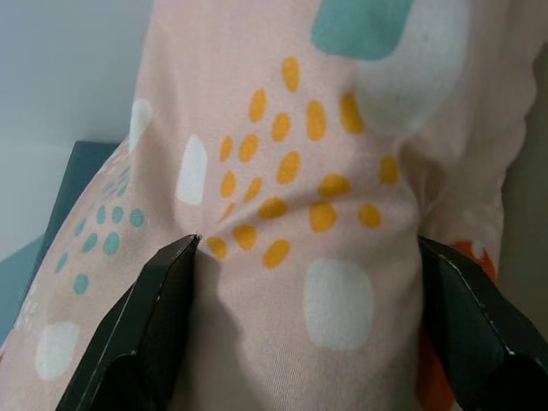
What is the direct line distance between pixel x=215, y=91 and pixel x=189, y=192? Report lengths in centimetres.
3.7 cm.
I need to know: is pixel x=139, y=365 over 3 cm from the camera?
Yep.
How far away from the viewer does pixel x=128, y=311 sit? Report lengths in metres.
0.071 m.
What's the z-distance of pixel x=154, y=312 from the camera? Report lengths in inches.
2.9 in.
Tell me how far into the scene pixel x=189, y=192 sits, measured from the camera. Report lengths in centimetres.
12.1 cm.
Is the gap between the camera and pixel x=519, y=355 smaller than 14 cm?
Yep.
